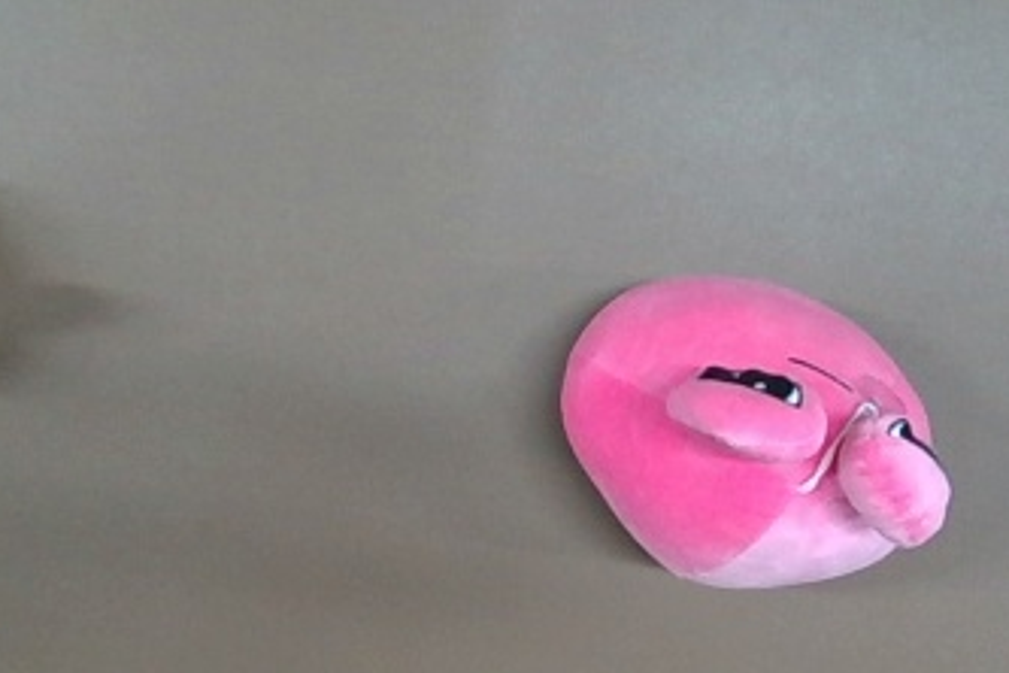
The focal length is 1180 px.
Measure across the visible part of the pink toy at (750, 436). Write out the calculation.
Physical span ≈ 15.2 cm
Edge pixels: (698, 279), (799, 581)
Span in pixels = √((799 - 698)² + (581 - 279)²) = 318 px
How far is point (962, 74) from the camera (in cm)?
62.0
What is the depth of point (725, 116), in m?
0.633
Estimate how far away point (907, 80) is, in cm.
62.2
